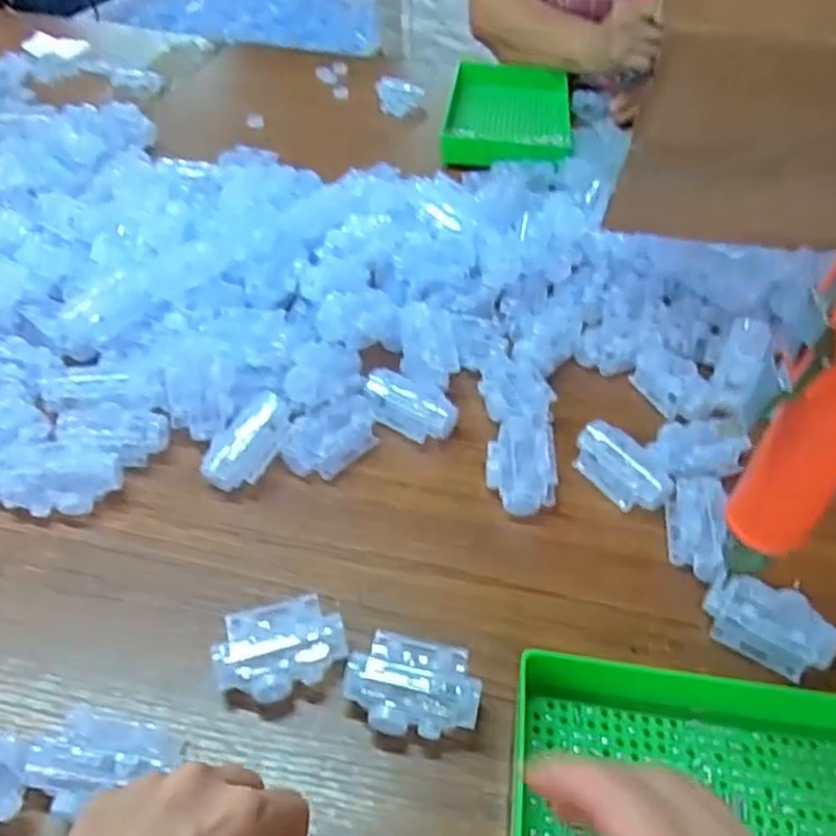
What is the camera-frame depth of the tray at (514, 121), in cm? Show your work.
Edges: (442, 124), (571, 124)
Physical span parallel to the image plane: about 16.1 cm
Span in pixels = 571 - 442 = 129 px
Focal length: about 750 px
Distance = focal length * physical span / span in pixels = 750 * 16.1 / 129 = 93.6 cm
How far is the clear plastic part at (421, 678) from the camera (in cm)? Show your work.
Edges: (342, 684), (481, 684)
Physical span parallel to the image plane: about 7.3 cm
Span in pixels = 481 - 342 = 139 px
Distance = focal length * physical span / span in pixels = 750 * 7.3 / 139 = 39.4 cm
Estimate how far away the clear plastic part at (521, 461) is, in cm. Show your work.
Edges: (521, 418), (521, 518)
Physical span parallel to the image plane: about 6.9 cm
Span in pixels = 518 - 418 = 100 px
Distance = focal length * physical span / span in pixels = 750 * 6.9 / 100 = 51.8 cm
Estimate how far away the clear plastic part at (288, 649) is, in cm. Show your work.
Edges: (212, 668), (345, 635)
Physical span parallel to the image plane: about 7.4 cm
Span in pixels = sqrt((345 - 212)^2 + (668 - 635)^2) = 137 px
Distance = focal length * physical span / span in pixels = 750 * 7.4 / 137 = 40.5 cm
